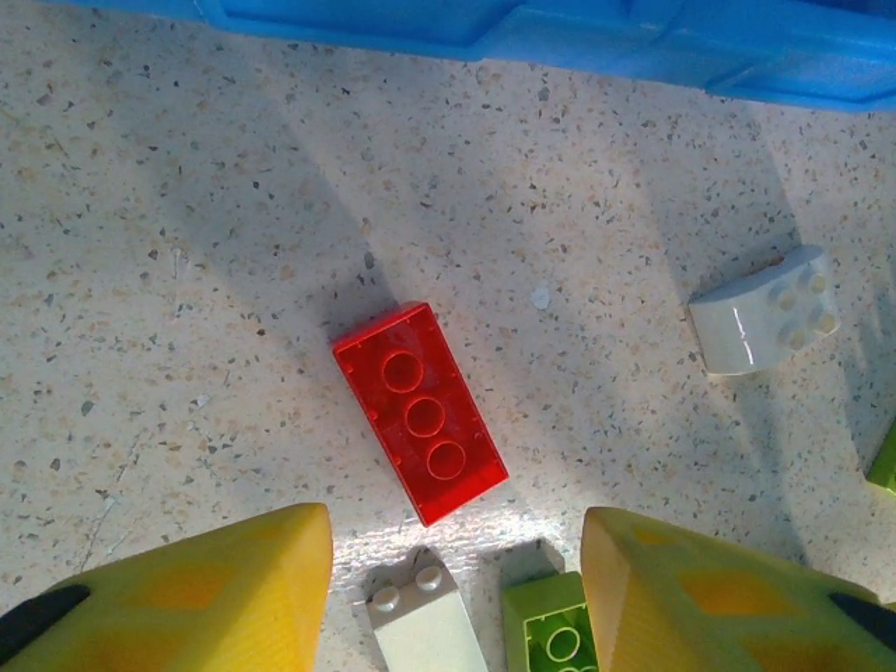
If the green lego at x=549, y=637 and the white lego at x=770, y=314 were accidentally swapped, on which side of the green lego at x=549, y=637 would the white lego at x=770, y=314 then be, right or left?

Left.

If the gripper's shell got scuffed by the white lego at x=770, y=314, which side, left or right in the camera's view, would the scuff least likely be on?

Left.

